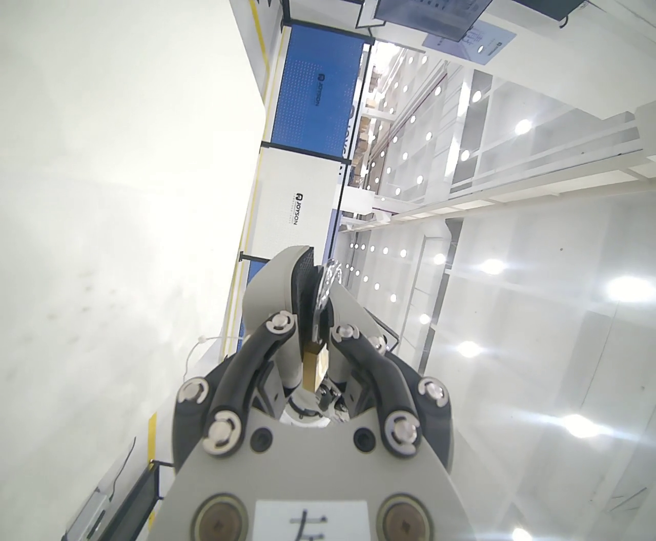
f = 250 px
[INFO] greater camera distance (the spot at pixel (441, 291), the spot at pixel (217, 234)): The spot at pixel (441, 291).
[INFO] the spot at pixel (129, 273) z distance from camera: 0.24 metres.
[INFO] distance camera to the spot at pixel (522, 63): 2.50 metres.
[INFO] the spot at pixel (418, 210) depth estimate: 7.26 metres.
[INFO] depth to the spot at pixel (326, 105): 2.91 metres.
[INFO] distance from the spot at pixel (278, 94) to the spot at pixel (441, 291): 6.62 metres.
